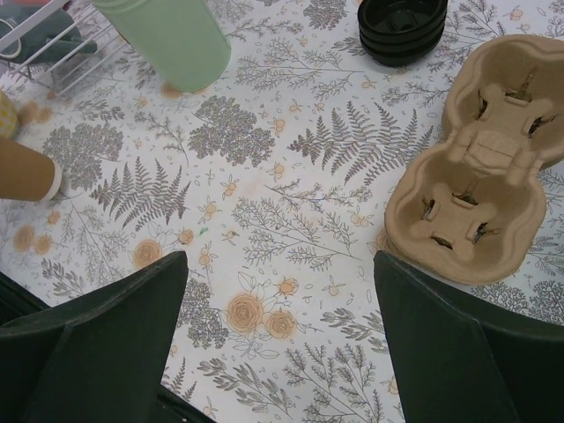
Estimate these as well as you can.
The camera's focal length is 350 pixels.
the cup located at (30, 176) lateral side: Left.
depth to the cup located at (30, 176): 16.9 inches.
